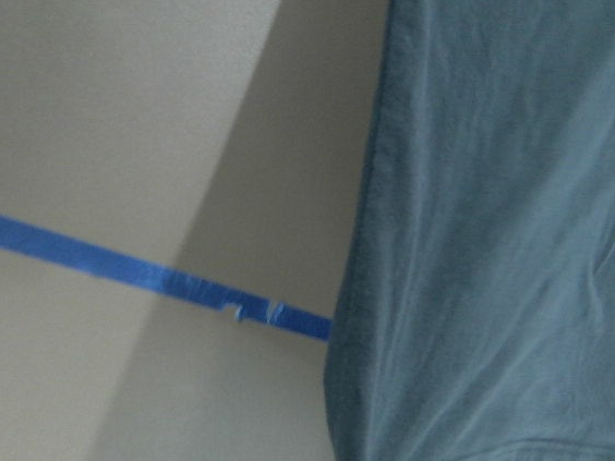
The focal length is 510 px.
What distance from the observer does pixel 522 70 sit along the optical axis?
242mm

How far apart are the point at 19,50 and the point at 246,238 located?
0.310 ft

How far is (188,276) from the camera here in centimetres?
18.7

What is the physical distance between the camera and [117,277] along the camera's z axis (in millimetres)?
175

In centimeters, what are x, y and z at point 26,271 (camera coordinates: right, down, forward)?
(-9.0, 1.3, 16.4)

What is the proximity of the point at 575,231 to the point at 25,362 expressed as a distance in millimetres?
269

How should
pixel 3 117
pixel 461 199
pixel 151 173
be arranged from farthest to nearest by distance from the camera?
pixel 461 199, pixel 151 173, pixel 3 117

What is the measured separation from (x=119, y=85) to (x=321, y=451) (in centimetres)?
17.2

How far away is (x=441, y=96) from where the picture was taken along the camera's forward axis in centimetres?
22.3

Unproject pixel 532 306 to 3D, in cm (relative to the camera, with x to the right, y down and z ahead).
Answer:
(12.1, 4.1, 26.9)

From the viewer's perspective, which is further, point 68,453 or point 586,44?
point 586,44

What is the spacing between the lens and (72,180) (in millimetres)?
166

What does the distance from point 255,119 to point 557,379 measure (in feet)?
0.77

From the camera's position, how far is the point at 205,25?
0.18 meters

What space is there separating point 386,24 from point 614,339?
0.794 feet

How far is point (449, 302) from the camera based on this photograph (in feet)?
0.80

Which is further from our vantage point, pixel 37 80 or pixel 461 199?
pixel 461 199

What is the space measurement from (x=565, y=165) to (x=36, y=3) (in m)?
0.24

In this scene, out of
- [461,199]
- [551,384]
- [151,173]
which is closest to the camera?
[151,173]

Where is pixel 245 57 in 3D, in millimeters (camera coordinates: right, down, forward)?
(-22, -63, 186)

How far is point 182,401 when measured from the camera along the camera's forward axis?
193 millimetres

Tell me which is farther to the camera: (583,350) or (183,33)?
(583,350)

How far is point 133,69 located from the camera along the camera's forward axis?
17.0 centimetres
